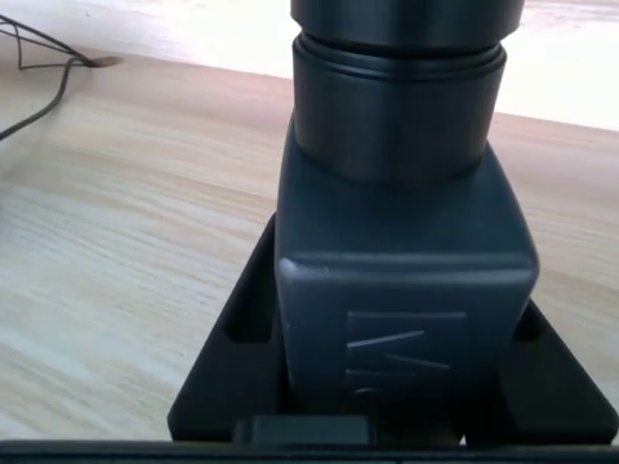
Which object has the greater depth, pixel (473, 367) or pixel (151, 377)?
Pixel (151, 377).
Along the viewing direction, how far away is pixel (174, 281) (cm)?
24.0 cm.
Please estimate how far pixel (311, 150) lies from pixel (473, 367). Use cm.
4.6 cm.
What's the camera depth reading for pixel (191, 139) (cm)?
37.8 cm.
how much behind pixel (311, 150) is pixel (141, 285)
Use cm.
16.6 cm.
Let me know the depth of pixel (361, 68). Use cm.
5.9 cm.
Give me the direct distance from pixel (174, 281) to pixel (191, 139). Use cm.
17.9 cm.
